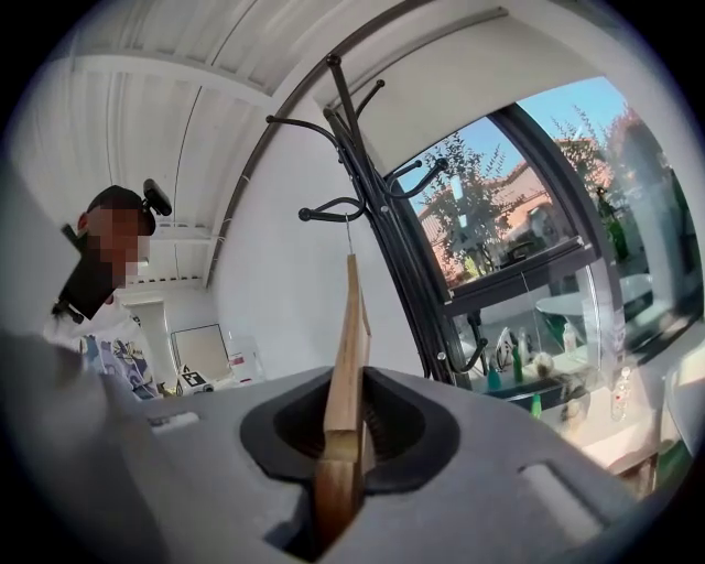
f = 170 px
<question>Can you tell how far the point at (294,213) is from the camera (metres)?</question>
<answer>0.86 metres</answer>
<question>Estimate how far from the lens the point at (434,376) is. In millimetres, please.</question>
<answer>229 millimetres</answer>
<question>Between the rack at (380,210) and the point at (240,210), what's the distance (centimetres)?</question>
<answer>179 centimetres</answer>
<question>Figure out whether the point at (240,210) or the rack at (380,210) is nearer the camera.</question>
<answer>the rack at (380,210)</answer>
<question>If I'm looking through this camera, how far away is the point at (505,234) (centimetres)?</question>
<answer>54 centimetres</answer>
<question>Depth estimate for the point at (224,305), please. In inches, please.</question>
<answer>87 inches</answer>
